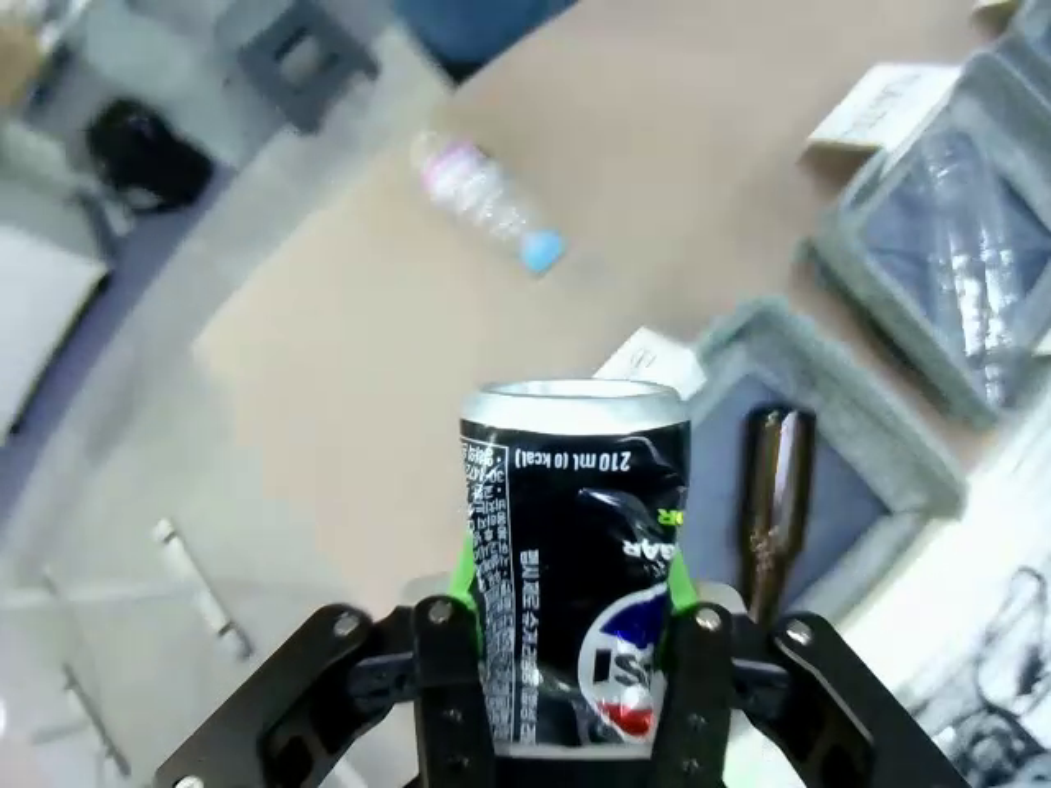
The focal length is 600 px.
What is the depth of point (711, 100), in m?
0.499
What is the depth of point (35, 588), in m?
1.676
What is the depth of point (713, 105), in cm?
49.8
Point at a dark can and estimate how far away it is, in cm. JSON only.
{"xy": [575, 463], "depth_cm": 10.8}
